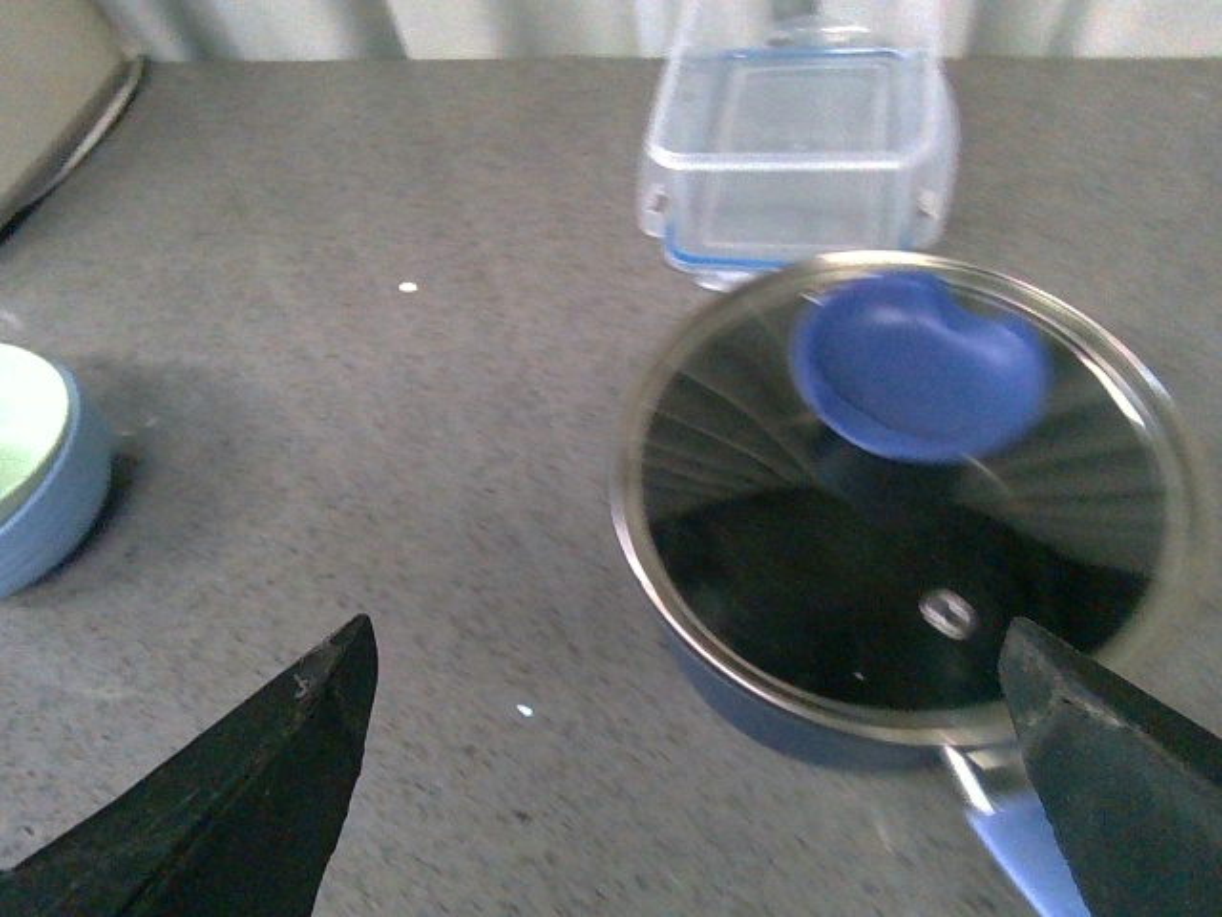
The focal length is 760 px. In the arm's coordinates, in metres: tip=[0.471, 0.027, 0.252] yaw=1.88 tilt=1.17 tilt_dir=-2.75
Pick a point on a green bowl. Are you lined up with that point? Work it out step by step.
Green bowl: pixel (31, 383)
Where the gripper would land if lowered straight down: (731, 880)
Error right in the image ~ -0.319 m
Error up in the image ~ 0.207 m
Image right, in the arm's axes = (cos(yaw), sin(yaw)) = (cos(1.88), sin(1.88)) = (-0.304, 0.953)
Image up, in the arm's axes = (-sin(yaw), cos(yaw)) = (-0.953, -0.304)
Move = error right * image right + error up * image up = -0.319 * (-0.304, 0.953) + 0.207 * (-0.953, -0.304) = (-0.100, -0.367) m
Goal = tip + move = (0.471, 0.027) + (-0.100, -0.367) = (0.371, -0.340) m
Distance to move = sqrt((-0.100)**2 + (-0.367)**2) = 0.380 m
Lined up (within 0.02 m)? 0.380 >= 0.02, so no
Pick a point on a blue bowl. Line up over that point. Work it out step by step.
Blue bowl: pixel (58, 514)
Where the gripper would land if lowered straight down: (731, 880)
Error right in the image ~ -0.289 m
Error up in the image ~ 0.142 m
Image right, in the arm's axes = (cos(yaw), sin(yaw)) = (cos(1.88), sin(1.88)) = (-0.304, 0.953)
Image up, in the arm's axes = (-sin(yaw), cos(yaw)) = (-0.953, -0.304)
Move = error right * image right + error up * image up = -0.289 * (-0.304, 0.953) + 0.142 * (-0.953, -0.304) = (-0.047, -0.319) m
Goal = tip + move = (0.471, 0.027) + (-0.047, -0.319) = (0.424, -0.292) m
Distance to move = sqrt((-0.047)**2 + (-0.319)**2) = 0.322 m
Lined up already (within 0.02 m)? 0.322 >= 0.02, so no
